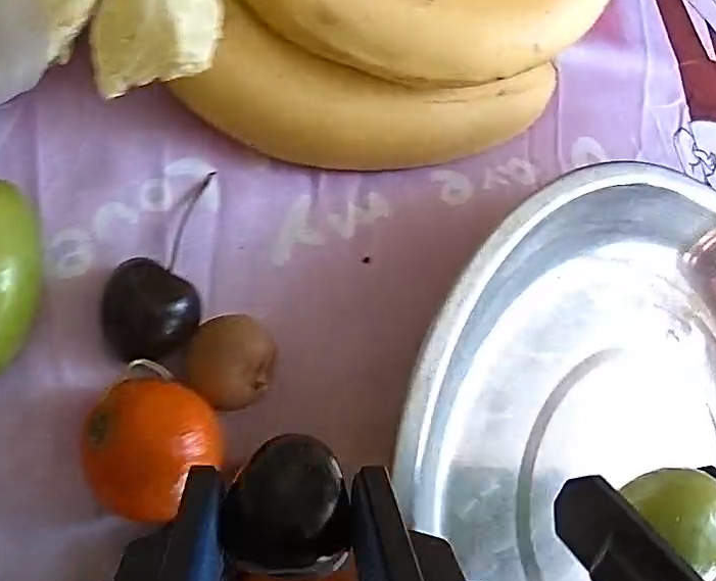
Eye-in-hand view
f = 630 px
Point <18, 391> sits 15 centimetres from the camera.
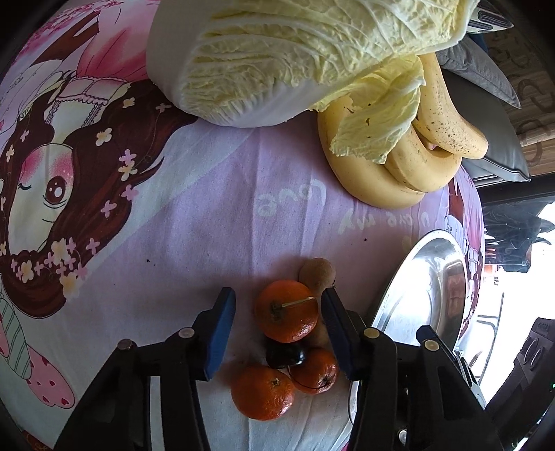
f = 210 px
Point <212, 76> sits 7 centimetres from the camera.
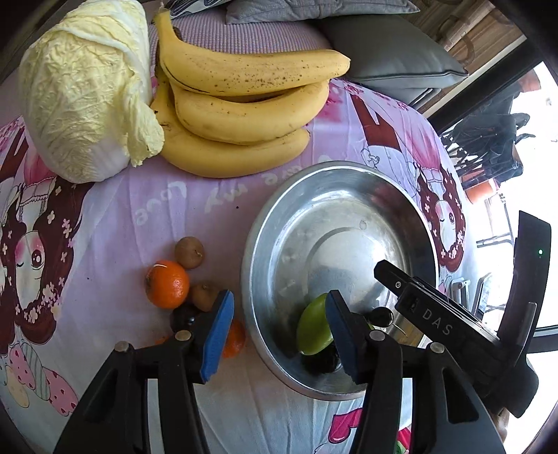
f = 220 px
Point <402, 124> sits 31 centimetres from the camera.
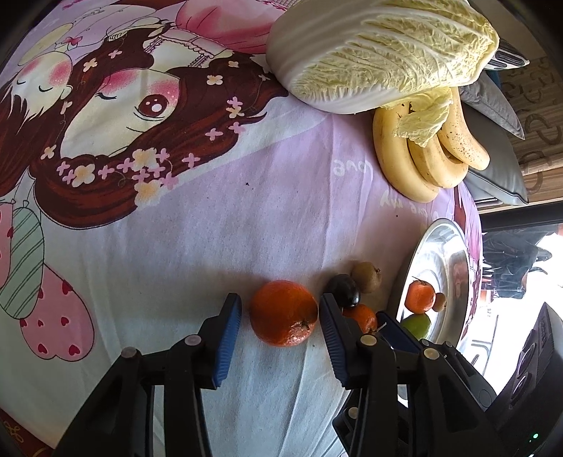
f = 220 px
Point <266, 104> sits 15 centimetres from the camera.
